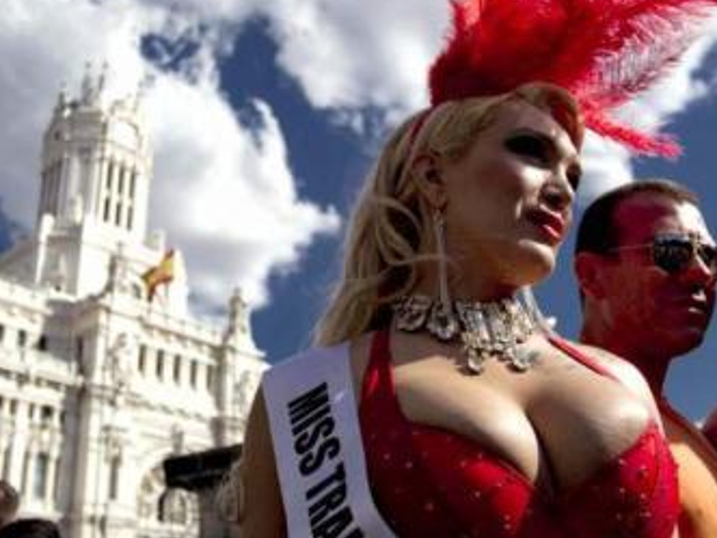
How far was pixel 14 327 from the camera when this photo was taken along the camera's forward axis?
48.6 meters

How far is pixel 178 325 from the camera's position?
52.7 m

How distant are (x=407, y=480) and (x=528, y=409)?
0.31 meters

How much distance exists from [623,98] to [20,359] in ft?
155

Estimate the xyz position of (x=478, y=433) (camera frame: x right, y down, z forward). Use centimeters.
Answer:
(22, 30, 153)

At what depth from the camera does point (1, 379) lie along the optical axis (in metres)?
44.2

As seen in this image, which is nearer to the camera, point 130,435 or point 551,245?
point 551,245

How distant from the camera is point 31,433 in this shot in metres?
44.7

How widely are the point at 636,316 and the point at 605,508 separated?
116 cm

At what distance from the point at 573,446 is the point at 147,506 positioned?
4750 cm

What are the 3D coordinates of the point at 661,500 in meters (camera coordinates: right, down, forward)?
(0.58, 0.44, 1.60)

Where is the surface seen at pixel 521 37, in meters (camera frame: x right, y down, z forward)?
(0.39, -0.56, 2.07)

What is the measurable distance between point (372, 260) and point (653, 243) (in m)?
1.04

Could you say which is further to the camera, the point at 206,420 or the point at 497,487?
the point at 206,420

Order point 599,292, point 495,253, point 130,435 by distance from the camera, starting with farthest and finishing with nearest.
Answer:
point 130,435 → point 599,292 → point 495,253

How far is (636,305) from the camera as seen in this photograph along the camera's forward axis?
8.46 ft

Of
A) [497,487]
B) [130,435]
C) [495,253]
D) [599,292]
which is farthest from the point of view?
[130,435]

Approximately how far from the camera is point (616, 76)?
2.28 meters

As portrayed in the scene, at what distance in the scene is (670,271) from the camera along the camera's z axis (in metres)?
2.55

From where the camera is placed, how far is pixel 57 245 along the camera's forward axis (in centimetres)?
5830

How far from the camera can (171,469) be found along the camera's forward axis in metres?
16.7

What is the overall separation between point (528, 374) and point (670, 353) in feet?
3.45
